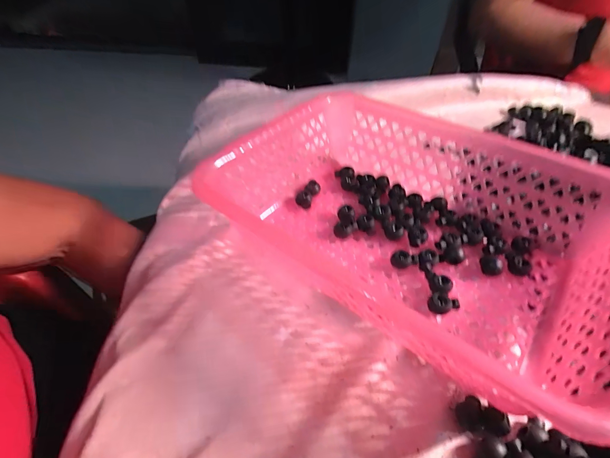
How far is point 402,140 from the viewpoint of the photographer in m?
0.348

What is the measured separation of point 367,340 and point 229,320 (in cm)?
11.0

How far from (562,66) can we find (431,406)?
1.955 feet

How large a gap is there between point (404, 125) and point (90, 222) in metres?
0.318

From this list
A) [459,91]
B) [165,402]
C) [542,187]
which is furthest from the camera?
[459,91]

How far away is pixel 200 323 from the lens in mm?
263

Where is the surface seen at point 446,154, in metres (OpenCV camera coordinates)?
(0.138, -0.072, 0.325)

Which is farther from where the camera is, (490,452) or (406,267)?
(406,267)

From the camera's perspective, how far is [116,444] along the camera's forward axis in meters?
0.208

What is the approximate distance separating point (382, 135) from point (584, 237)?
201mm

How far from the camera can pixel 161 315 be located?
0.875 ft

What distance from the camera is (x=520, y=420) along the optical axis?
0.726 ft

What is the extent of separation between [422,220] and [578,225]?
0.404 ft

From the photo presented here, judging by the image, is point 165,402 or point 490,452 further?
point 165,402

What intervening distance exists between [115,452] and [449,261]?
0.910 ft

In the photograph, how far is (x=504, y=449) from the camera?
20.2 centimetres

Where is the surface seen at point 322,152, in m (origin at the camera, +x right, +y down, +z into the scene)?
(0.021, -0.089, 0.386)

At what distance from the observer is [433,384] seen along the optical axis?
0.789 ft

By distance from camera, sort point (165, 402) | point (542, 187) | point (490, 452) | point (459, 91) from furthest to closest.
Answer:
1. point (459, 91)
2. point (542, 187)
3. point (165, 402)
4. point (490, 452)

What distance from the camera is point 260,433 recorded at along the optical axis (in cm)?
21.2

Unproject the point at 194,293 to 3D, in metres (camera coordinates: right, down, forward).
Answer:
(-0.093, 0.054, 0.281)

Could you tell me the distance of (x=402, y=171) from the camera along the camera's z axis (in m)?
0.360
